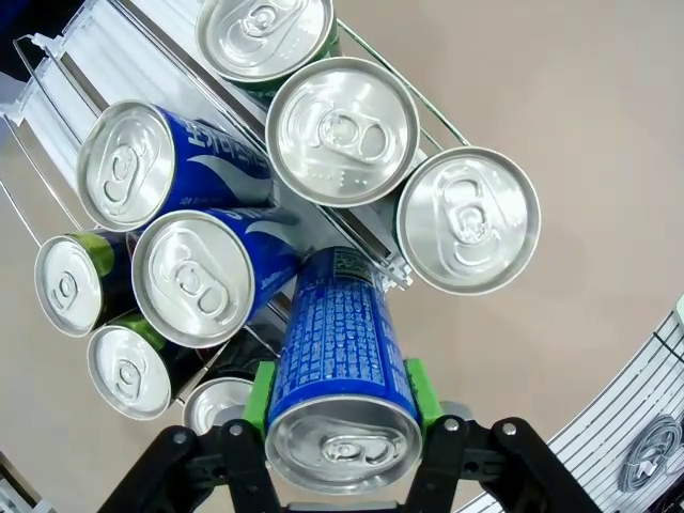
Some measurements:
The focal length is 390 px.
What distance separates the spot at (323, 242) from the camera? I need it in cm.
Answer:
Close to 26.5cm.
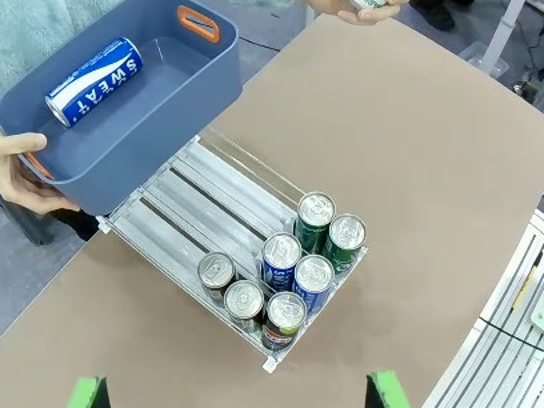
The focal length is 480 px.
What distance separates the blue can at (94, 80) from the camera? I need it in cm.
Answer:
Close to 57.2cm.
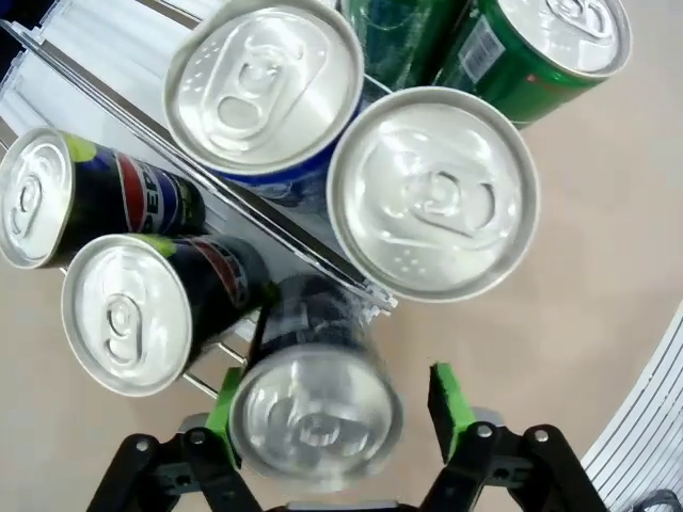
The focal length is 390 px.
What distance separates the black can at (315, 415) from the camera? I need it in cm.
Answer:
Close to 9.6cm.
